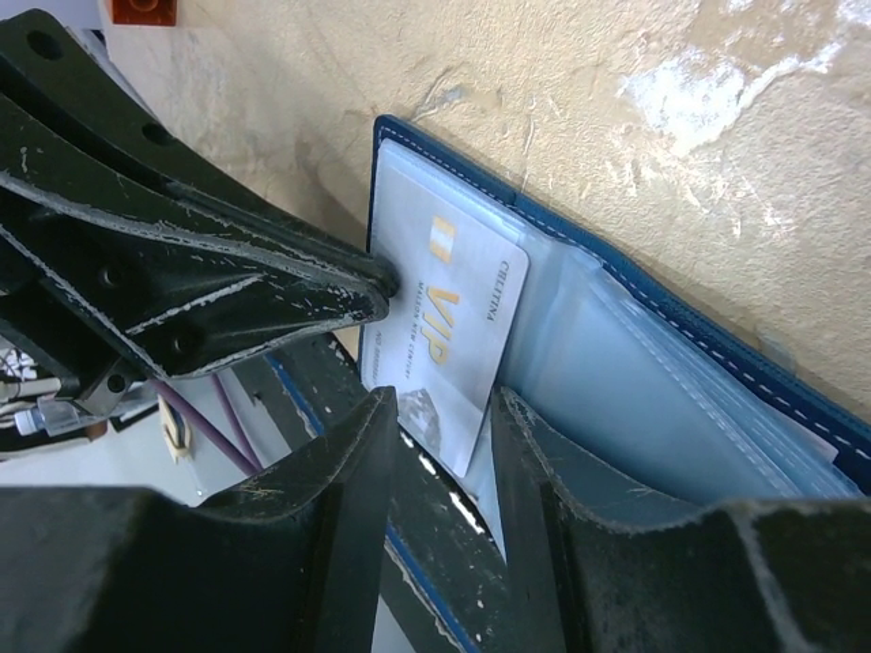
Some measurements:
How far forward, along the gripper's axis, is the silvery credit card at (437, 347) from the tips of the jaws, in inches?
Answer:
About 0.6 in along the axis.
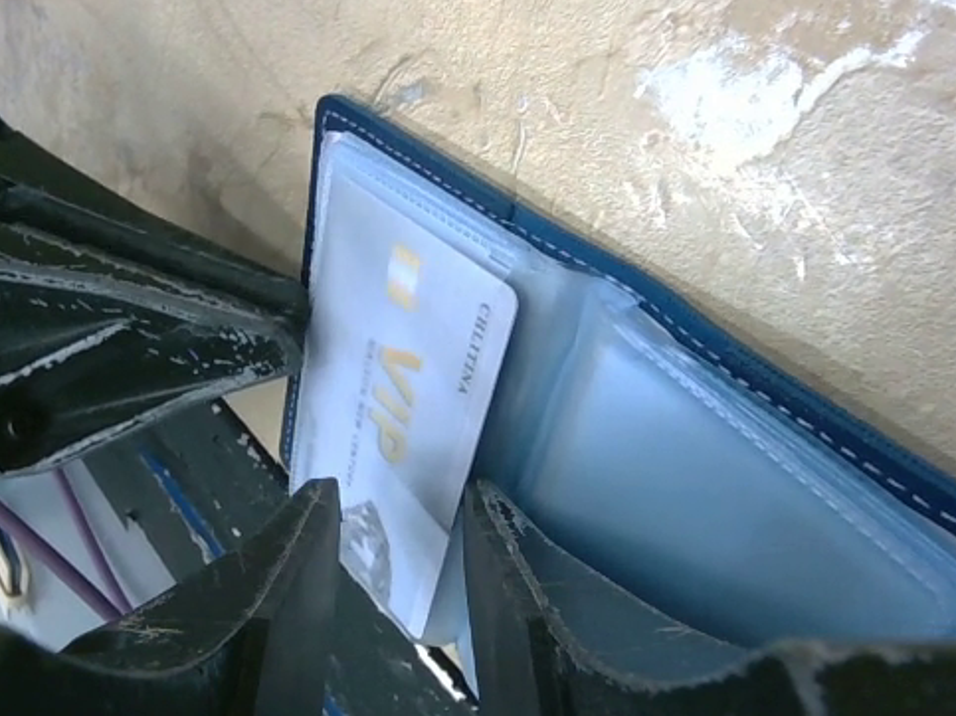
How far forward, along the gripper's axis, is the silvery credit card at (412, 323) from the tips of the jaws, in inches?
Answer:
About 0.9 in along the axis.
